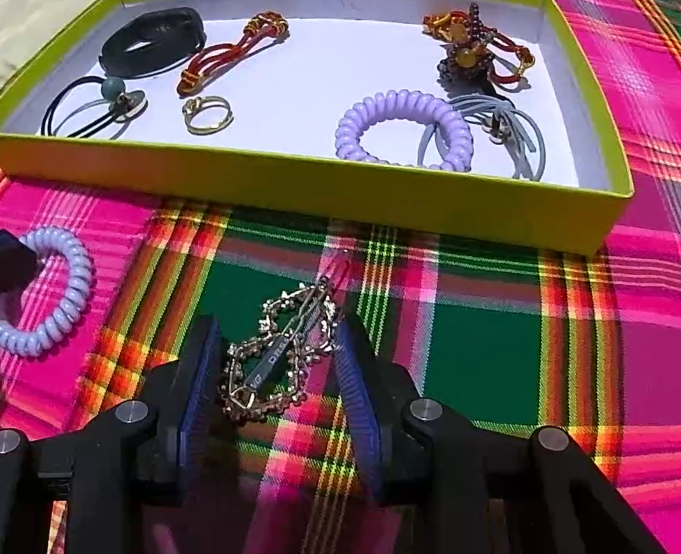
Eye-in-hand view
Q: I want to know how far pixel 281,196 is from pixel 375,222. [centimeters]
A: Best guess: 3.3 centimeters.
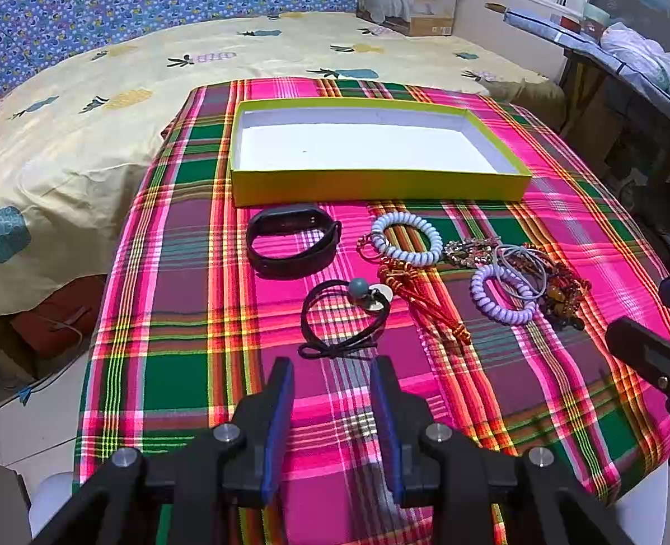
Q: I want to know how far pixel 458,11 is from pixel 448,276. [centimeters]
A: Best guess: 168.2 centimeters.
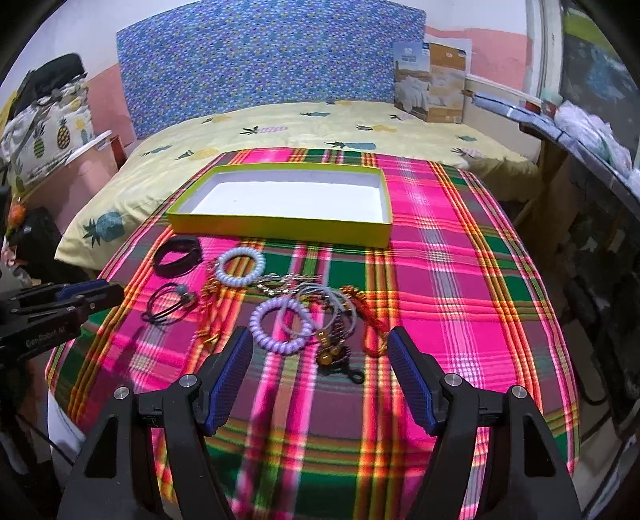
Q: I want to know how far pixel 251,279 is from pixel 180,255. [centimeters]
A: Best guess: 11.2 centimeters.
